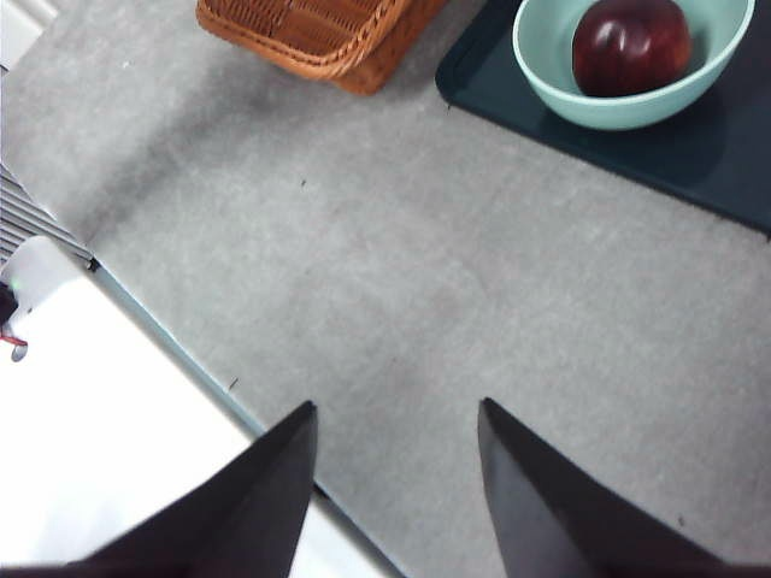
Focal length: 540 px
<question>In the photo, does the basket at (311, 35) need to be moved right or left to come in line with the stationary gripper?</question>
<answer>right</answer>
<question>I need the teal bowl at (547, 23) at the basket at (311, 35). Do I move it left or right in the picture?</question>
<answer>left</answer>
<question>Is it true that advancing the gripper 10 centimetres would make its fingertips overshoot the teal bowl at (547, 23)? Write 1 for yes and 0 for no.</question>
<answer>0</answer>
